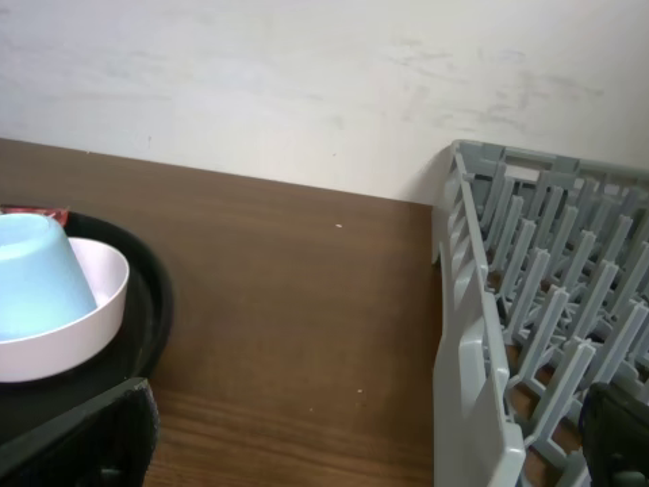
Query: Which thirds line would the blue cup have to cross the centre of the frame to reach: right or left?
Result: right
Query: If I rotate the picture 270 degrees clockwise, is the gripper below or above the blue cup?
Result: above
